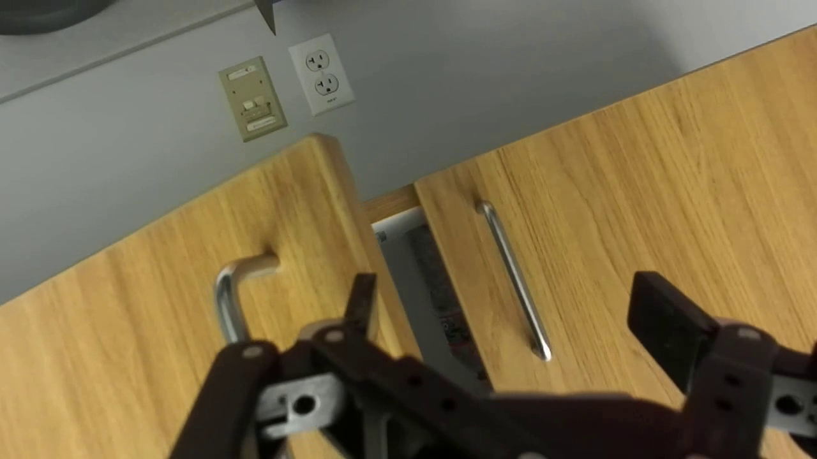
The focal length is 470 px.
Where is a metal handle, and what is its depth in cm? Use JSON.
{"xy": [486, 209], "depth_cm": 30.3}
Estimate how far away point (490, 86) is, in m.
0.700
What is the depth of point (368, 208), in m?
0.336
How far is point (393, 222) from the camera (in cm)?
36.2
